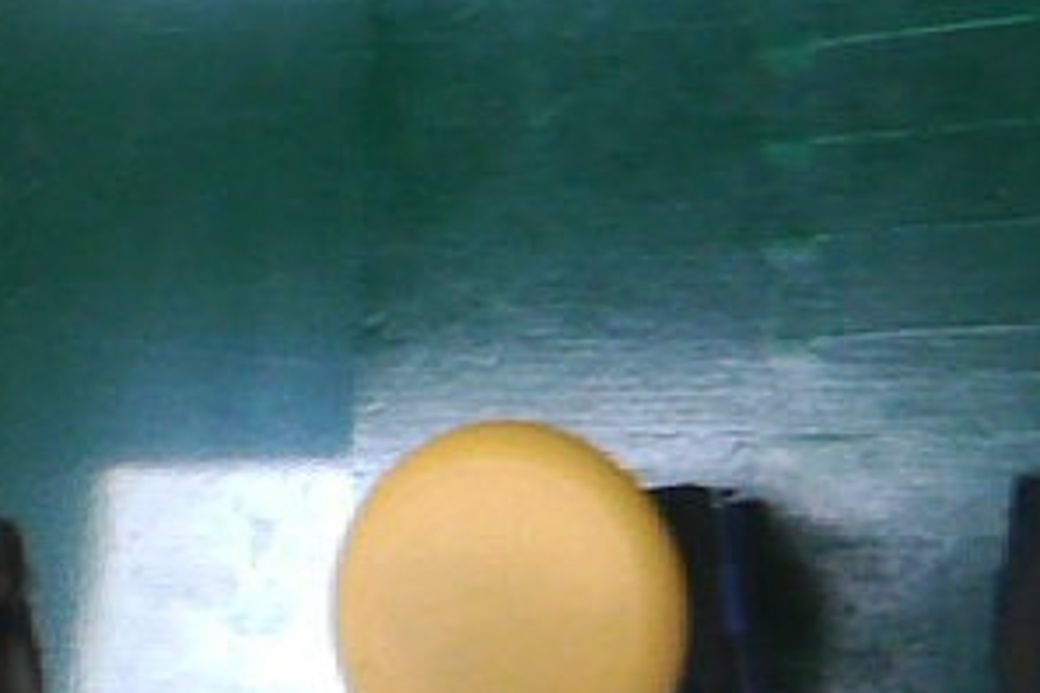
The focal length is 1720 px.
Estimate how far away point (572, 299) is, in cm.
25.6
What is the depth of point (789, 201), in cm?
25.1
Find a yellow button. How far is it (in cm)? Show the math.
Location: (512, 582)
Opposite edges: (337, 614), (684, 614)
Apparent span = 684 − 337 = 347 px
Real span ≈ 3.8 cm
Depth = focal length × real span / apparent span = 1720 × 3.8 / 347 = 18.8 cm
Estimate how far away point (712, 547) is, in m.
0.24
